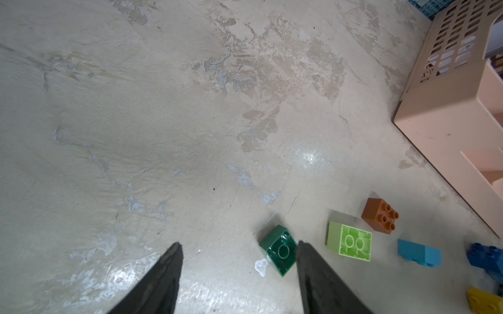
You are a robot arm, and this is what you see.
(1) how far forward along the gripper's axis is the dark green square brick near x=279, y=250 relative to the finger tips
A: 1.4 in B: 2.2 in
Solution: B
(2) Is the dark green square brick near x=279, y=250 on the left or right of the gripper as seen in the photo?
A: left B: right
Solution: B
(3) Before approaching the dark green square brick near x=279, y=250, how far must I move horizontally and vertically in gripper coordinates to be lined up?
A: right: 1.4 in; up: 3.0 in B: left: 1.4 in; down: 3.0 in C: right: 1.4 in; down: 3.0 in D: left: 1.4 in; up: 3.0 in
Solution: C
